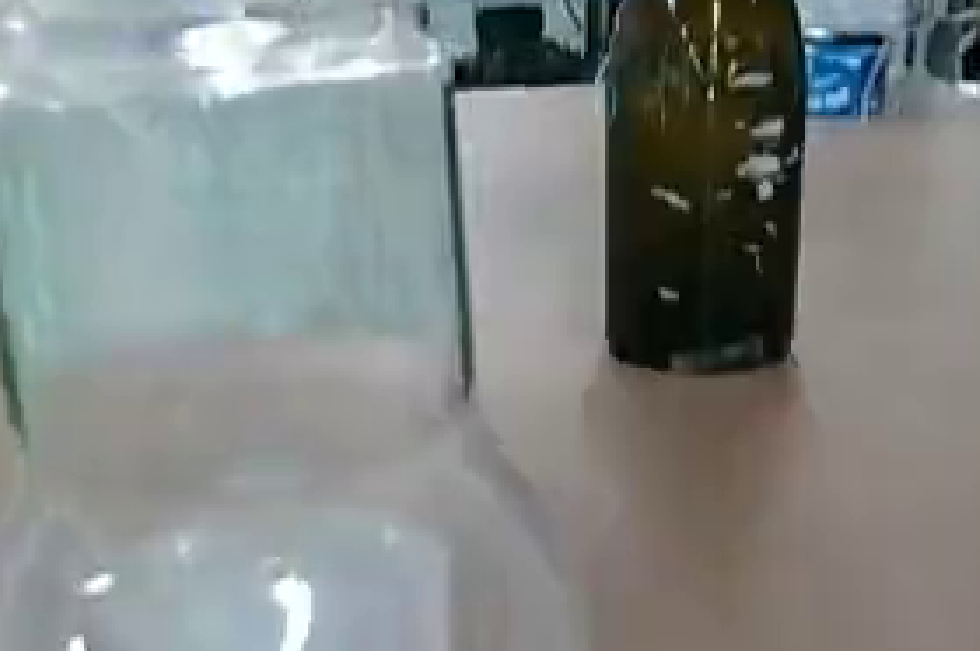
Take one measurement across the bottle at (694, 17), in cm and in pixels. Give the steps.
Physical size ≈ 7.2 cm
Edges: (621, 17), (796, 17)
Size in pixels = 796 − 621 = 175 px
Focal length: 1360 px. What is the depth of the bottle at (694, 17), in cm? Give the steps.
Distance = focal length × physical size / size in pixels = 1360 × 7.2 / 175 = 56.0 cm
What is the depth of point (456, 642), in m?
0.113
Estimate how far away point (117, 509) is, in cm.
10.9
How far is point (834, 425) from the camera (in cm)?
53.1
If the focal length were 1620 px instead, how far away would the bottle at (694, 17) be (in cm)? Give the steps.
Distance = focal length × physical size / size in pixels = 1620 × 7.2 / 175 = 66.7 cm
